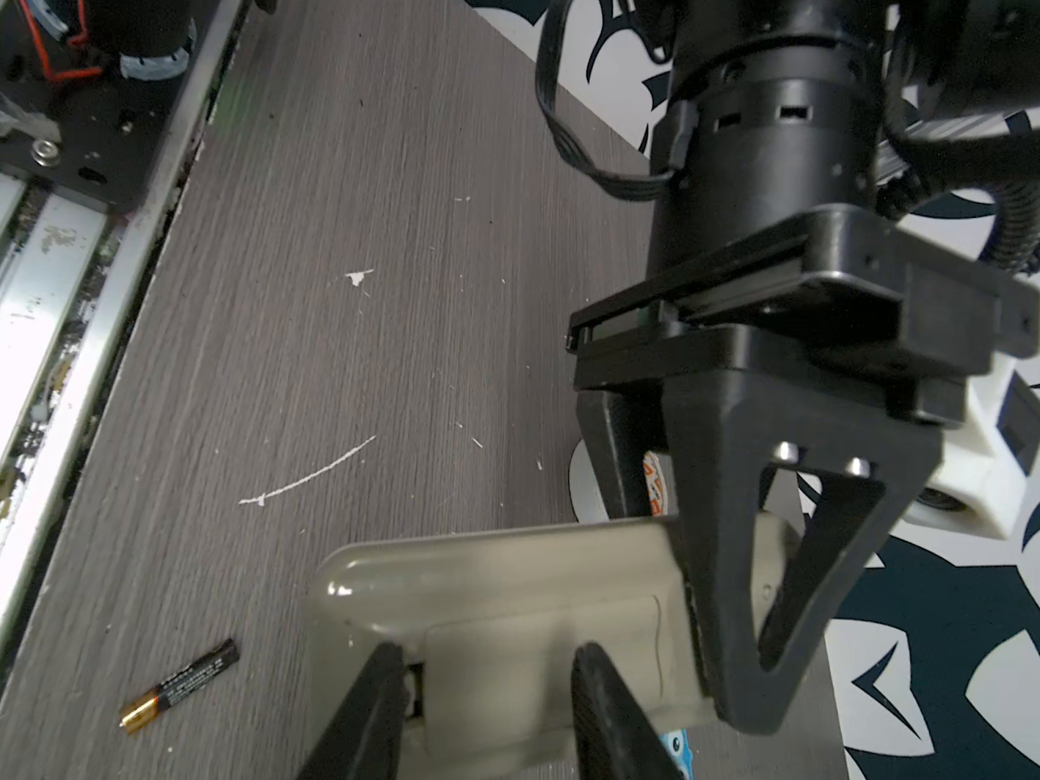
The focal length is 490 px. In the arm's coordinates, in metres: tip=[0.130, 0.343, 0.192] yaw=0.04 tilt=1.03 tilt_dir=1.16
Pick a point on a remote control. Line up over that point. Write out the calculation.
Remote control: at (507, 588)
Spot straight below the gripper: (472, 666)
Offset right in the picture ≈ 0.007 m
Offset up in the picture ≈ 0.014 m
Picture right, in the arm's axes = (cos(yaw), sin(yaw)) = (cos(0.04), sin(0.04)) = (0.999, 0.040)
Picture up, in the arm's axes = (-sin(yaw), cos(yaw)) = (-0.040, 0.999)
Move = offset right × picture right + offset up × picture up = 0.007 × (0.999, 0.040) + 0.014 × (-0.040, 0.999) = (0.006, 0.014) m
Target = tip + move = (0.130, 0.343) + (0.006, 0.014) = (0.136, 0.357) m
Distance to move = √(0.006² + 0.014²) = 0.015 m
Lined up to begin with (within 0.02 m)? 0.015 < 0.02, so yes
